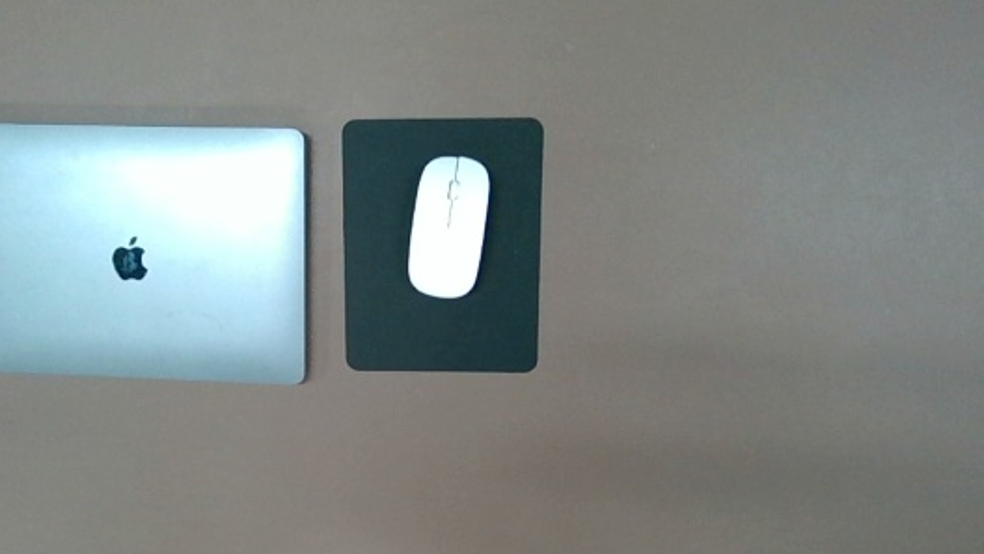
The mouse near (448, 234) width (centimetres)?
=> 5.9 cm
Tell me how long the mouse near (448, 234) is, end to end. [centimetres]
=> 11.4 cm
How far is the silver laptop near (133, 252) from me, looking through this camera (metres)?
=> 0.614 m
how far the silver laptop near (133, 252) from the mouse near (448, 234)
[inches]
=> 10.6 in
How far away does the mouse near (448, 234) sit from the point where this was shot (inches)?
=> 23.3 in
